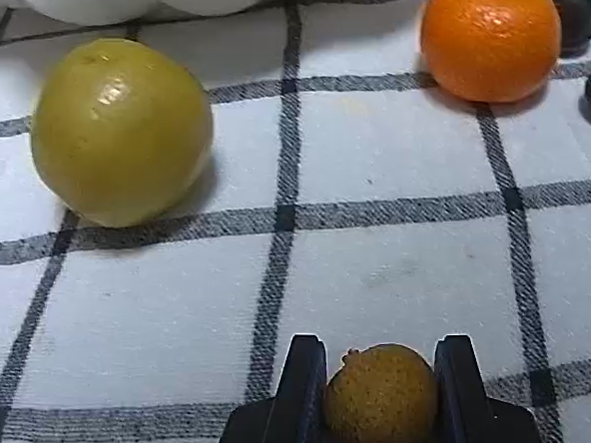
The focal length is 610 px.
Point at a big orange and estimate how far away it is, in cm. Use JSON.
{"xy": [492, 35], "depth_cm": 16.8}
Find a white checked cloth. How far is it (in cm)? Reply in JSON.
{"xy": [387, 239], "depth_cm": 15.4}
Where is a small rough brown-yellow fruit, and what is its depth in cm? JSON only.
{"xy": [382, 404], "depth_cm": 10.4}
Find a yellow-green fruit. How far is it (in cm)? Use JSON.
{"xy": [123, 132], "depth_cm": 12.9}
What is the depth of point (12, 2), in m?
0.189
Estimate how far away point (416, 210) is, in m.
0.160
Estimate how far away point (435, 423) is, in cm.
11.3
